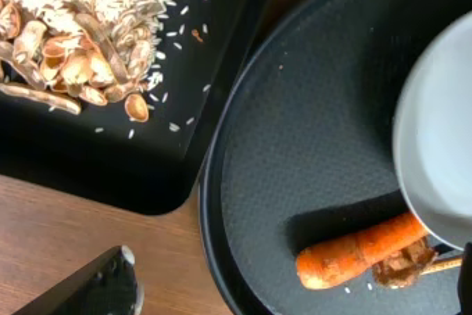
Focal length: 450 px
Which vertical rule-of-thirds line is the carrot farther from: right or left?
left
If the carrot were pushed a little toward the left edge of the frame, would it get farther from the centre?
no
